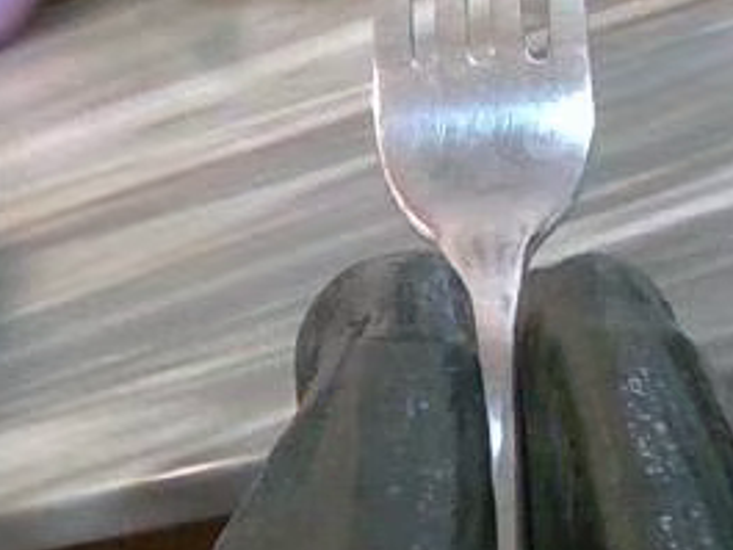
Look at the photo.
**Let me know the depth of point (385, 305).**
3.5 inches

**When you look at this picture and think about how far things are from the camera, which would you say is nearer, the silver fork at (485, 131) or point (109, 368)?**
the silver fork at (485, 131)

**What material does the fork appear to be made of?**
The fork appears to be made of shiny metal.

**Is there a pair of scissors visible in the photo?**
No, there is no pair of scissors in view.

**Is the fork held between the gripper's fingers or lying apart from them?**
The fork's handle is positioned between the two gripper fingers.

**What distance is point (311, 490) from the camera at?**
2.6 inches

